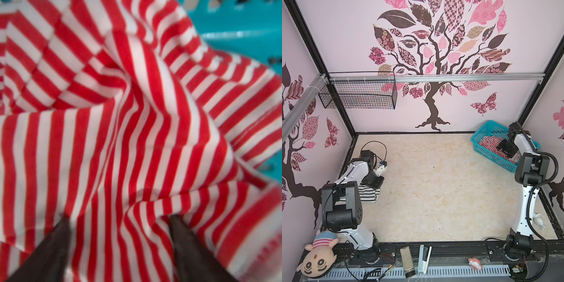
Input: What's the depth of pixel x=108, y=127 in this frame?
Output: 8.5 centimeters.
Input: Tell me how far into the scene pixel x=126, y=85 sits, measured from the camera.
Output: 8.7 centimeters.
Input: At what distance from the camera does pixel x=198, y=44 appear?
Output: 8.8 centimeters.
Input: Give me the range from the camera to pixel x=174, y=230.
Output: 8.5 centimeters.
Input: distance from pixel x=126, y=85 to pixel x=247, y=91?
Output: 7.1 centimeters.
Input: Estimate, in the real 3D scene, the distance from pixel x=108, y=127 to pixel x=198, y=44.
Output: 6.4 centimeters.
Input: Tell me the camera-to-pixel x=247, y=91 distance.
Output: 10.1 centimeters.
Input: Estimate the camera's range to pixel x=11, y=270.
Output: 8.4 centimeters.
